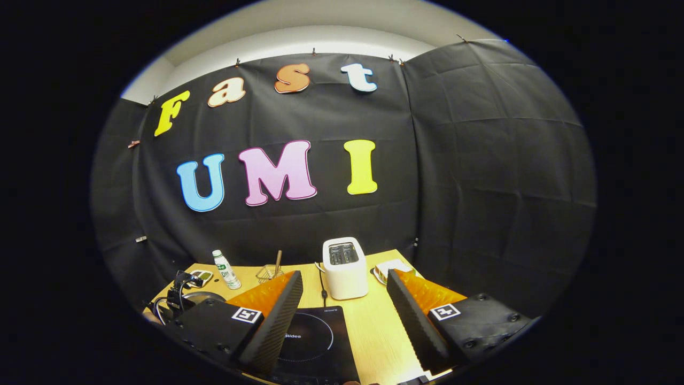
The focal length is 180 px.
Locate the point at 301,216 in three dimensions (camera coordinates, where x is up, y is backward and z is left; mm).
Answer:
(-114, -872, 221)

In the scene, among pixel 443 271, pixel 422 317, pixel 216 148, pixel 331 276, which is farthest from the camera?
pixel 443 271

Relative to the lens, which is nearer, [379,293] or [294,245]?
[379,293]

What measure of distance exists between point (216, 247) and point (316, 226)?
0.639m

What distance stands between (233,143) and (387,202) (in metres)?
0.941

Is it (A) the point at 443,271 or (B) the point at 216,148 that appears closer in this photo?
(B) the point at 216,148

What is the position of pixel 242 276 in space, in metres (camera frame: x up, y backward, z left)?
(-0.426, -0.625, 0.477)

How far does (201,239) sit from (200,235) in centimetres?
3.5

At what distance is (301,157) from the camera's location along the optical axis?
83.7cm

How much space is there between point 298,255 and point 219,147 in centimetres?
81.4

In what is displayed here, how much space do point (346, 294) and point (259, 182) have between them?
703 millimetres

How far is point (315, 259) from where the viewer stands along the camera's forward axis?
91.2 cm

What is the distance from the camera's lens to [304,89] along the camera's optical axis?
79.4cm

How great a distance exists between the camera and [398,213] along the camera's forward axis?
1.000 meters

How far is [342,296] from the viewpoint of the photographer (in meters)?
0.456

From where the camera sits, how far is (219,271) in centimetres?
48.8

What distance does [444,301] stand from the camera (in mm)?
72

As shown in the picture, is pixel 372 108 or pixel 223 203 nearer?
pixel 223 203

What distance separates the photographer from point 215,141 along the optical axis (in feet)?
2.304

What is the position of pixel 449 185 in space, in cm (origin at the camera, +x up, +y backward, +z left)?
(7.0, -82.9, -58.9)

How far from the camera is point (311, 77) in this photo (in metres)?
0.792

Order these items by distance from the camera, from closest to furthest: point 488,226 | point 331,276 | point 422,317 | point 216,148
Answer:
1. point 422,317
2. point 331,276
3. point 488,226
4. point 216,148

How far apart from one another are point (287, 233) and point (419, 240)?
2.723 feet
